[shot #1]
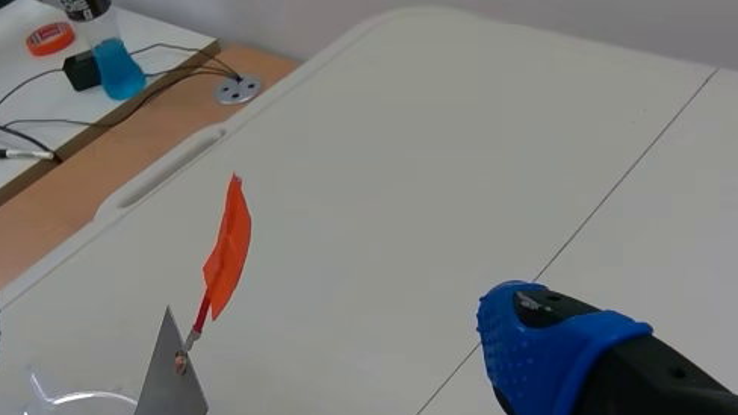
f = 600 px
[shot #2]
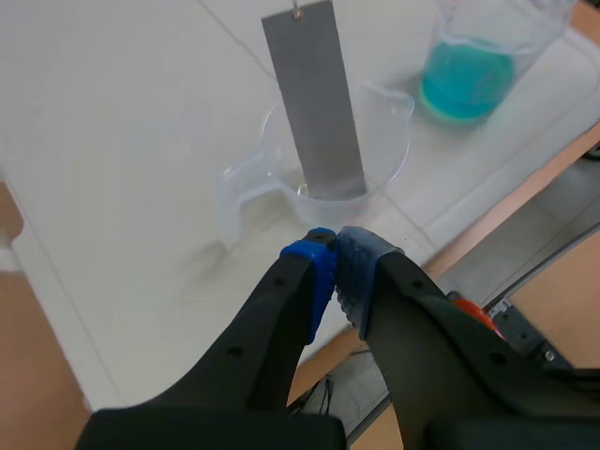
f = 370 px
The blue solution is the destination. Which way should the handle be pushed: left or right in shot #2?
Right
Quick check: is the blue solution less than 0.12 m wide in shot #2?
Yes
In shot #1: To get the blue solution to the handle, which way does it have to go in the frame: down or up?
Down
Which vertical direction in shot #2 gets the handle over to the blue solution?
Up
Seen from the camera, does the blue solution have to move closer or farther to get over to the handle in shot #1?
Closer
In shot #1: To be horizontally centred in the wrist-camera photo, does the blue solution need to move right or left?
Right
